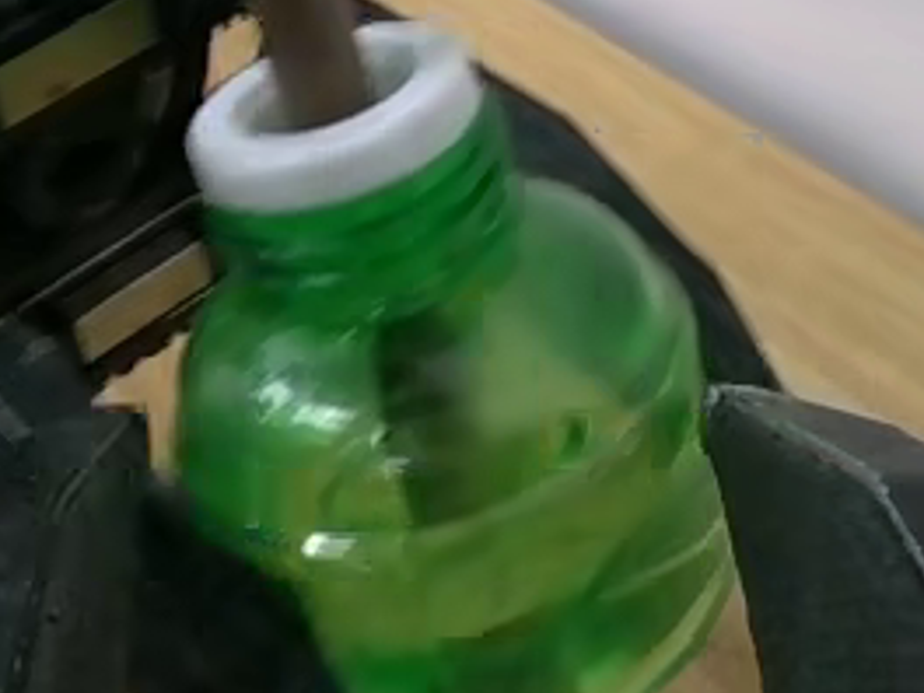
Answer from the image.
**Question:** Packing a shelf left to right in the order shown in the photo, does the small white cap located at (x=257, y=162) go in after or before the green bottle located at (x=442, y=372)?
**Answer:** Before

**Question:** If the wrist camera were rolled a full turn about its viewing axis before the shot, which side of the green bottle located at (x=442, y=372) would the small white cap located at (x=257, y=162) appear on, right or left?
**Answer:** Left

